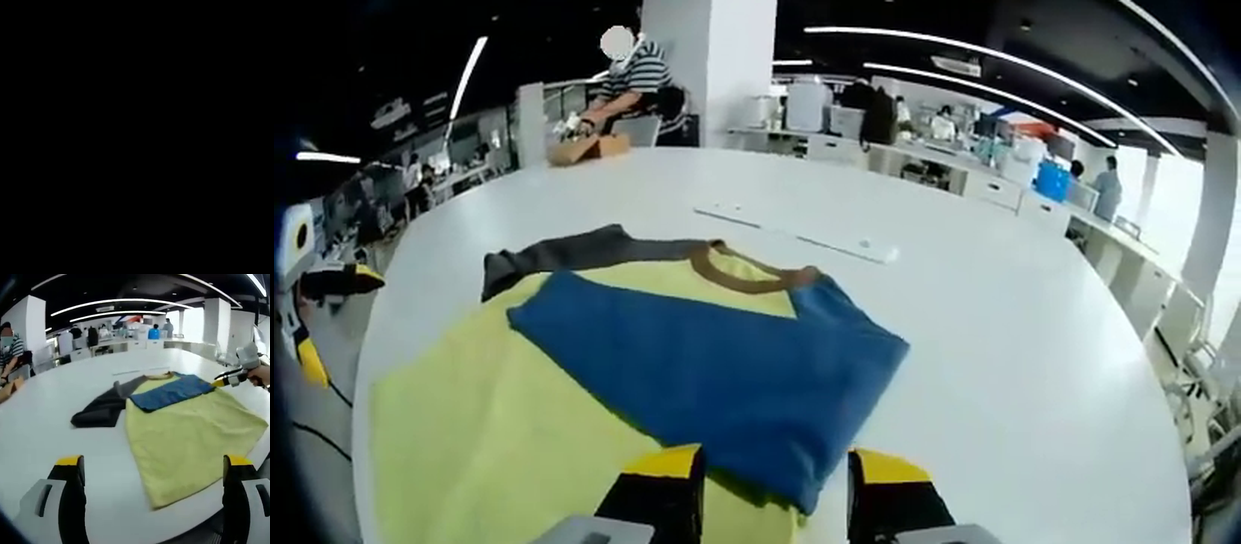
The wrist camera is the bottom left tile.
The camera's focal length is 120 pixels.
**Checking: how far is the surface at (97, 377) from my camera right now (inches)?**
~20.9 in

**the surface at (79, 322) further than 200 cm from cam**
yes

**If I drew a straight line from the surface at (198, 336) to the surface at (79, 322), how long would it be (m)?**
~5.740 m

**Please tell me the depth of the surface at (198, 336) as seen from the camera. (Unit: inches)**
~147.6 in

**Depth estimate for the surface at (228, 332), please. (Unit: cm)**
~250.4 cm

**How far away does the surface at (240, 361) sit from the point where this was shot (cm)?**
~21.5 cm

